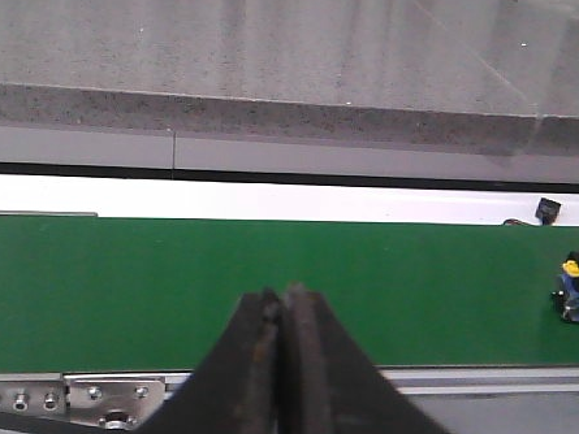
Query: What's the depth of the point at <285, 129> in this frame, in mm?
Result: About 633 mm.
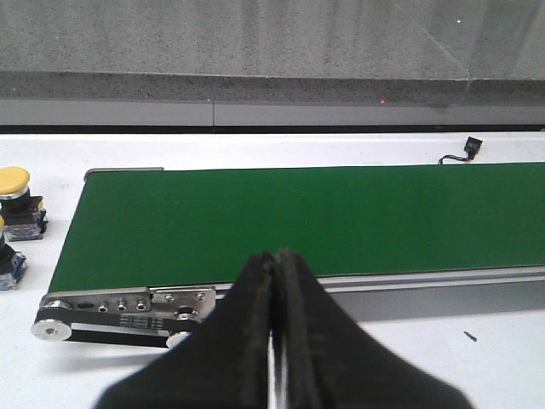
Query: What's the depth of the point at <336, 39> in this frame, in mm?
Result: About 696 mm.
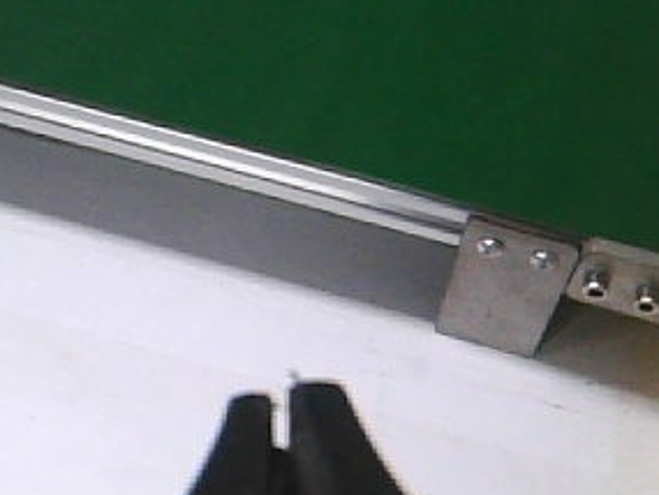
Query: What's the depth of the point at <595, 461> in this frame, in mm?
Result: About 369 mm.
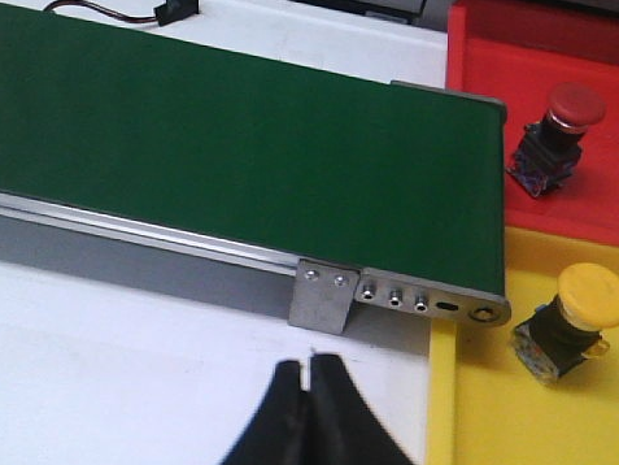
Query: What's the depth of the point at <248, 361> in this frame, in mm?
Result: About 372 mm.
